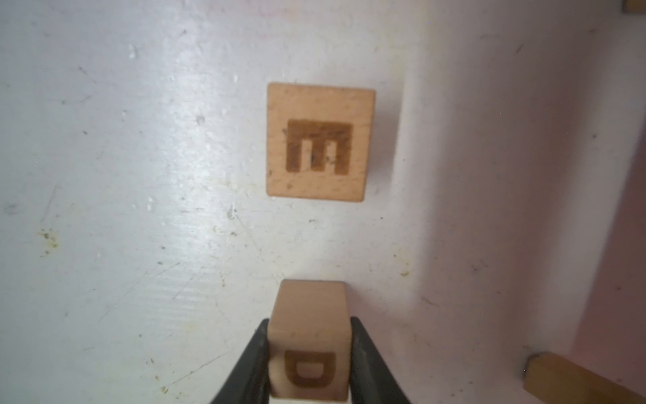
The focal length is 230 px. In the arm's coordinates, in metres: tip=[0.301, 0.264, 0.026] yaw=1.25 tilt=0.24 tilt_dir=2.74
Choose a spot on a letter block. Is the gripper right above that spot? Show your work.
Letter block: pixel (308, 329)
Where the gripper would land: (314, 330)
Offset right in the image ≈ -0.002 m
Offset up in the image ≈ 0.013 m
Image right, in the arm's axes = (cos(yaw), sin(yaw)) = (cos(1.25), sin(1.25)) = (0.315, 0.949)
Image up, in the arm's axes = (-sin(yaw), cos(yaw)) = (-0.949, 0.315)
Move = offset right · image right + offset up · image up = -0.002 · (0.315, 0.949) + 0.013 · (-0.949, 0.315) = (-0.013, 0.002) m
Target = tip + move = (0.301, 0.264) + (-0.013, 0.002) = (0.288, 0.266) m
Length of the move = √((-0.013)² + 0.002²) = 0.013 m
Lined up (within 0.02 m)? 0.013 < 0.02, so yes
